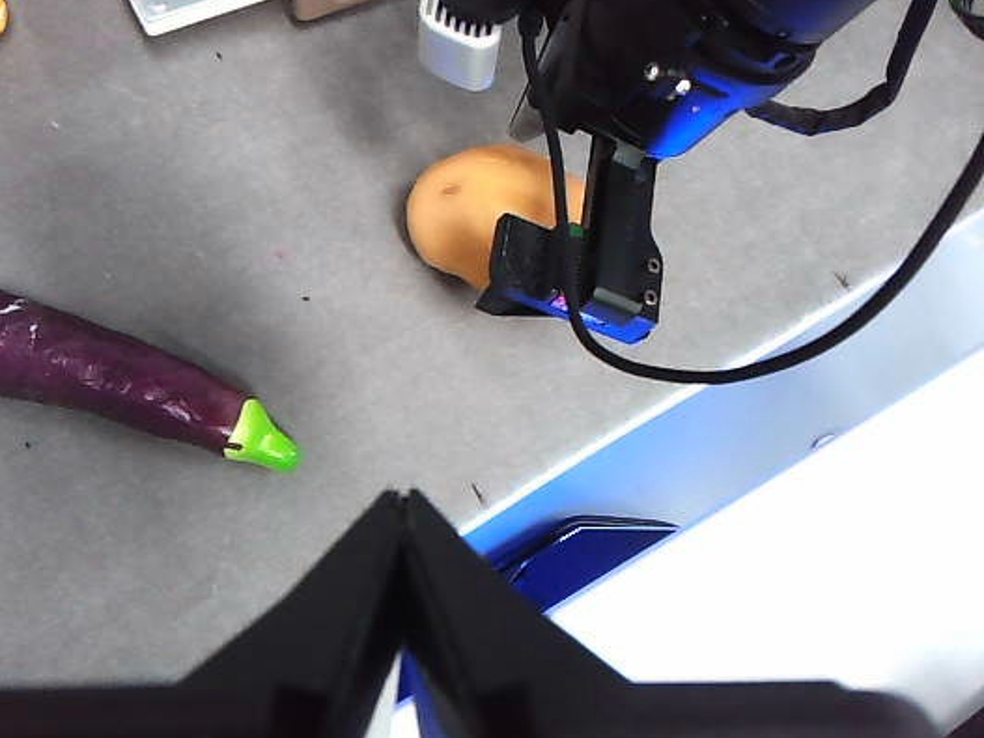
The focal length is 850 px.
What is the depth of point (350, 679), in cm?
8.2
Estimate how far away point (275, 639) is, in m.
0.086
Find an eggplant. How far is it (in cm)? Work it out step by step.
Position in the image: (79, 363)
Edges: (81, 410), (102, 327)
Apparent size = √((102 − 81)² + (410 − 327)²) = 86 px
Real size ≈ 3.3 cm
Depth = focal length × real size / apparent size = 850 × 3.3 / 86 = 32.6 cm
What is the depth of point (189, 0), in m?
0.366
